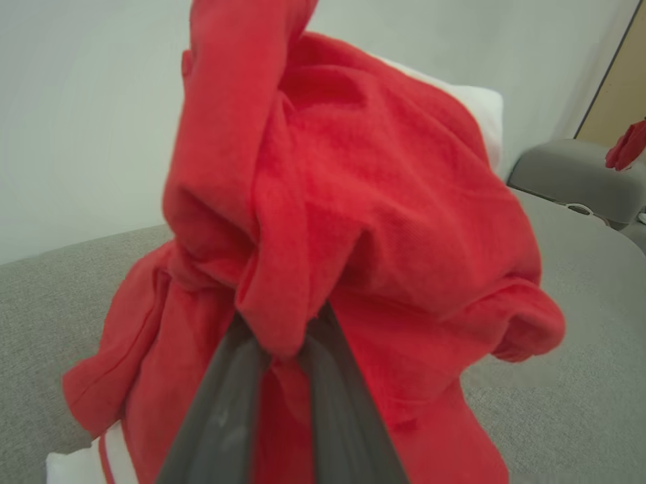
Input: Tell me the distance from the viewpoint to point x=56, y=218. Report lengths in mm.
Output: 363mm
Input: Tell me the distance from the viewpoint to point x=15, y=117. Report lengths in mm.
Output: 298mm
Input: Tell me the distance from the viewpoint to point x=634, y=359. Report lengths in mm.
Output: 341mm
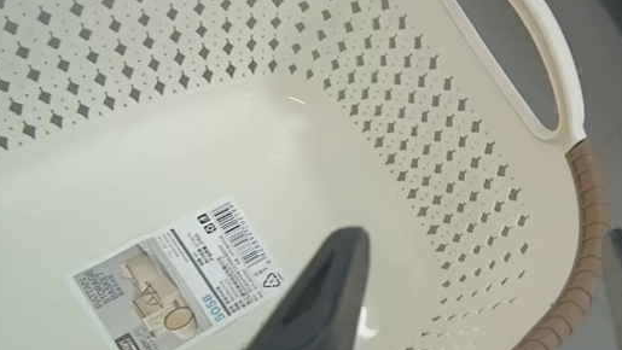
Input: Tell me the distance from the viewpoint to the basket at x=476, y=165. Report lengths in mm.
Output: 287mm
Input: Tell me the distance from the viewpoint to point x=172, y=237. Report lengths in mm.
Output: 343mm
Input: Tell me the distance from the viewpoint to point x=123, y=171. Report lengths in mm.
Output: 352mm
